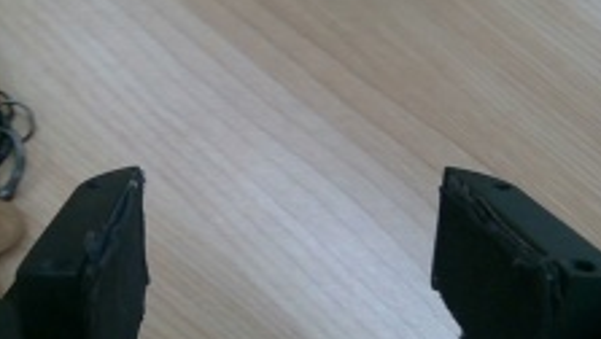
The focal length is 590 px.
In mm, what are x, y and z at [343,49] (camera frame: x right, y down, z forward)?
(15, -45, 223)

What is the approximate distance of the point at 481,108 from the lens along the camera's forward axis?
0.219 m

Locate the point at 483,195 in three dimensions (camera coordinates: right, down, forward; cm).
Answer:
(2.7, 0.4, 9.2)

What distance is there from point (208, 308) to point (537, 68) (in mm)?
148

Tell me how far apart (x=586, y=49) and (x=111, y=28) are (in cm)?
17.9

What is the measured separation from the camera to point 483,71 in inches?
8.84

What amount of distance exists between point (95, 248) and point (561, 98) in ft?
0.645

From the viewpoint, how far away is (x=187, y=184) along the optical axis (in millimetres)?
200

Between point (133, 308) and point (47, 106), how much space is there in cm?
14.6

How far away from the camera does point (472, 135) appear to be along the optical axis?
0.706ft

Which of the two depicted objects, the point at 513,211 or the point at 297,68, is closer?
the point at 513,211

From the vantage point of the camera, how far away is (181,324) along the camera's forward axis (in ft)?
0.602

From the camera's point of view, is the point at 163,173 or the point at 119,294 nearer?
the point at 119,294

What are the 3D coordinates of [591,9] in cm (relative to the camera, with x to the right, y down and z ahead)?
(11.1, -6.2, 23.8)

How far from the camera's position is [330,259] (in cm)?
19.5

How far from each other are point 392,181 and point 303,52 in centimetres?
5.9

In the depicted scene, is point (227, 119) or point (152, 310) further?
point (227, 119)

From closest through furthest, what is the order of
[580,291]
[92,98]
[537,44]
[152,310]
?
[580,291]
[152,310]
[92,98]
[537,44]

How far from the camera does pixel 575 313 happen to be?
0.072 m

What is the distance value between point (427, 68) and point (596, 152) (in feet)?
0.215

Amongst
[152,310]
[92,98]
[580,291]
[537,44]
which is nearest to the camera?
[580,291]

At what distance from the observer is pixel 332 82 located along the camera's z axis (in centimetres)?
21.8

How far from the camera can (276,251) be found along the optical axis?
0.194 m
